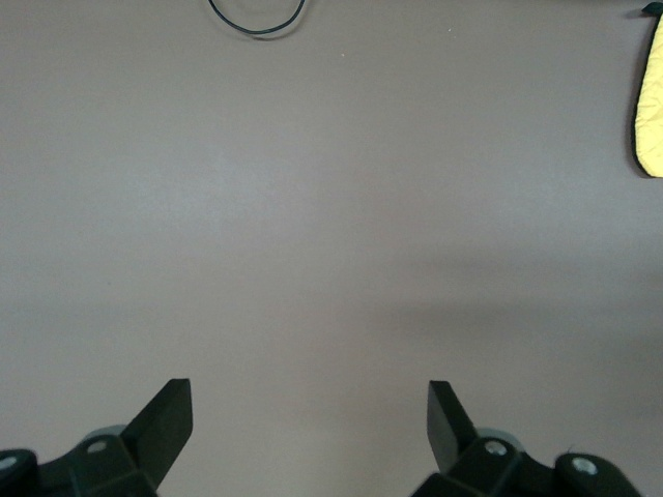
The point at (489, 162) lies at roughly 23 in from the camera.
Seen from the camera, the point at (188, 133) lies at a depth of 23 in.
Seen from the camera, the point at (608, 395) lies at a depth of 24 in.
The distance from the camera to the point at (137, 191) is 24 in.
